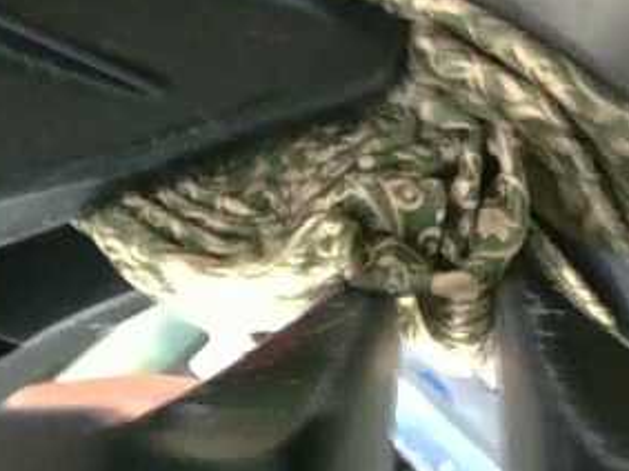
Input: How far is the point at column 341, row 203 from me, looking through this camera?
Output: around 124 mm
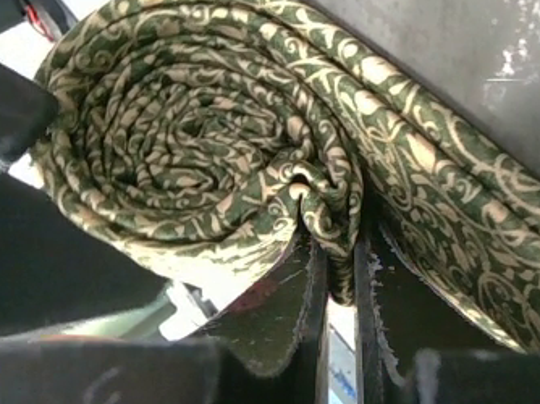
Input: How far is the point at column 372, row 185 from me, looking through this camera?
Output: around 120 mm
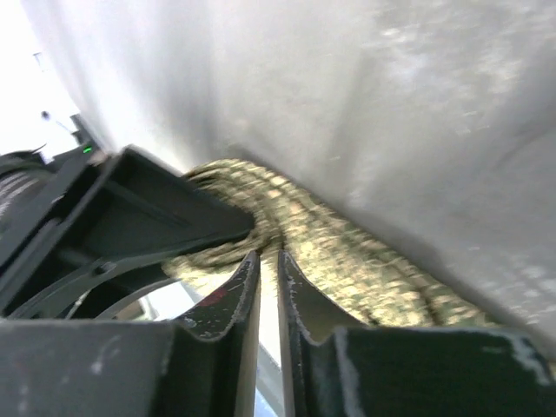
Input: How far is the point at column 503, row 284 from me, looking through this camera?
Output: around 102 mm
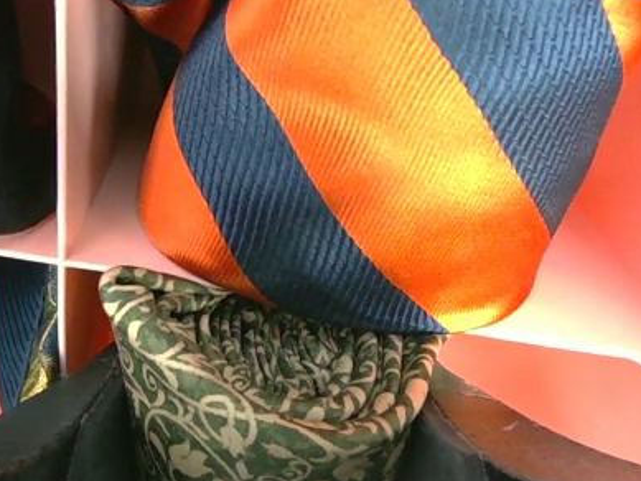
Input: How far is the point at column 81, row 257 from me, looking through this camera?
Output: around 104 mm
